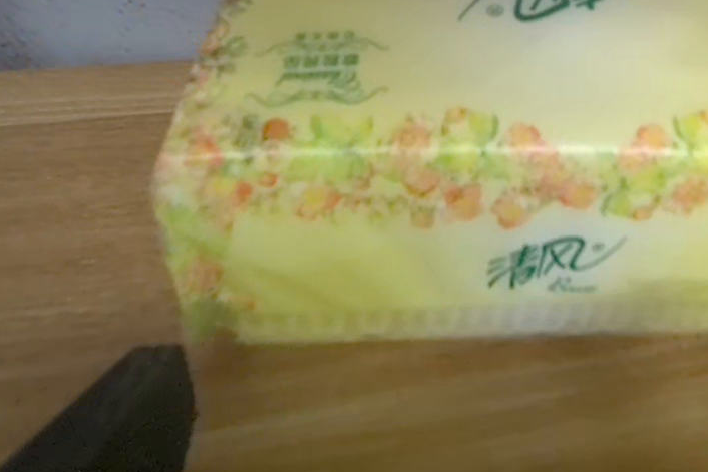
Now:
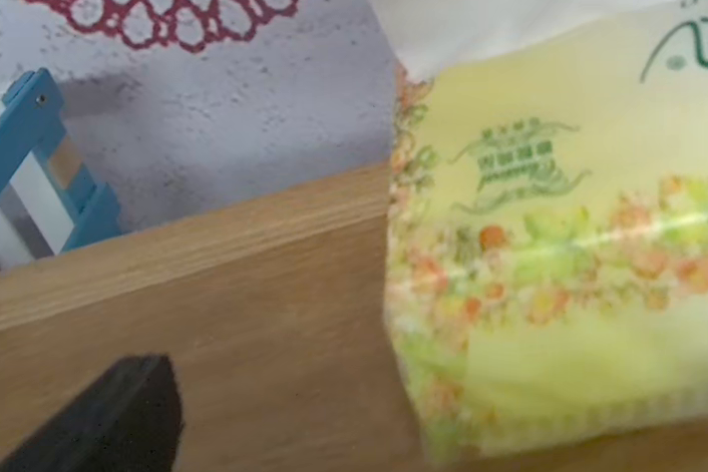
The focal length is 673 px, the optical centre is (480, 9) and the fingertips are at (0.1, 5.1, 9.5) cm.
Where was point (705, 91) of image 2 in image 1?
[513, 41]
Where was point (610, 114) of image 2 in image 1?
[421, 43]
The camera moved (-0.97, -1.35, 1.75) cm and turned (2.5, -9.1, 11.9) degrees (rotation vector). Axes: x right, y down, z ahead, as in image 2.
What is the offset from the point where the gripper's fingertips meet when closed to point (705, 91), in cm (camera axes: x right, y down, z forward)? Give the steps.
Match in image 1: (513, 41)
Lens distortion: small
Corrected for the turn = (513, 41) rotated by (-2.5, 9.1, -11.9) degrees = (631, 52)
Parallax in x = 631 - 705 = -74 px
Pixels from centre = 631 - 480 = 151 px
Depth = (focal length * move right - pixels from centre * move ahead) / parallax = (673 * (-0.97) - 151 * 1.75) / (-74) = (-652.81 - 264.25) / (-74) = -917.06 / (-74) = 12.4 cm
Right of the camera = (x - centre x) * depth / focal length = (705 - 480) * 12.4 / 673 = 4.1 cm
Down from the camera = (y - centre y) * depth / focal length = (91 - 9) * 12.4 / 673 = 1.5 cm
From the fingertips = (right, down, depth) - fingertips = (4.1, 1.5, 12.4) - (0.1, 5.1, 9.5) = (4.0, -3.6, 2.9) cm
Between the fingers? no
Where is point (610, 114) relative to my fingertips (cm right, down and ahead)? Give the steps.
Match in image 1: (421, 43)
Lens distortion: small, but non-square pixels can throw off triangulation
Depth ≈ 12.4 cm
Right of the camera = (x - centre x) * depth / focal length = (610 - 480) * 12.4 / 673 = 2.4 cm
Down from the camera = (y - centre y) * depth / focal length = (114 - 9) * 12.4 / 673 = 1.9 cm
From the fingertips = (right, down, depth) - fingertips = (2.4, 1.9, 12.4) - (0.1, 5.1, 9.5) = (2.3, -3.2, 2.9) cm
Between the fingers? no
